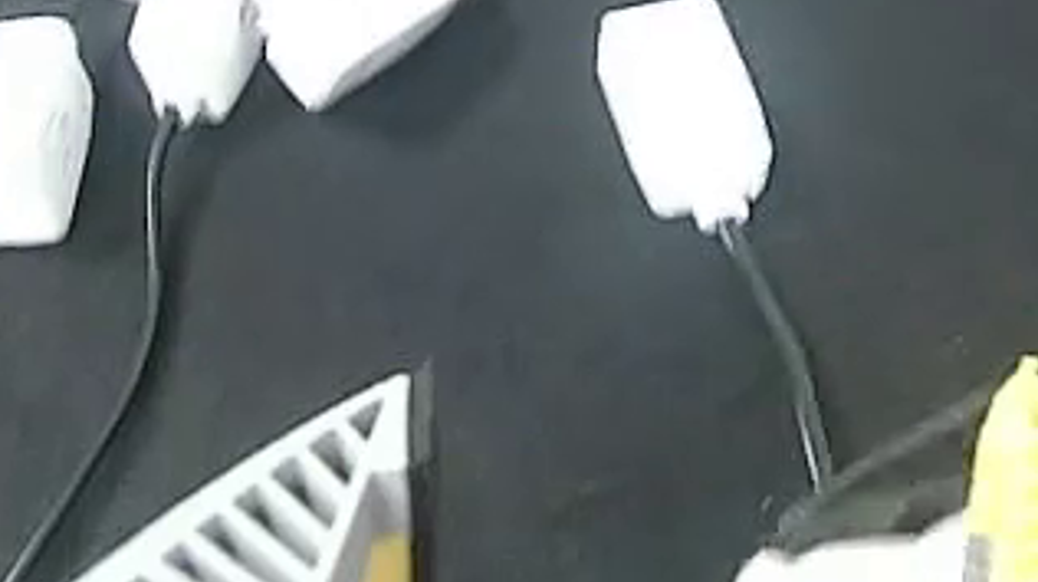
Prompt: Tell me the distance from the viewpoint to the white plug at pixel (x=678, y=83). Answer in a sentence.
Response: I'd say 330 mm.

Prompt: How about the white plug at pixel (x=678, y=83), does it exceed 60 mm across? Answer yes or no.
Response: No

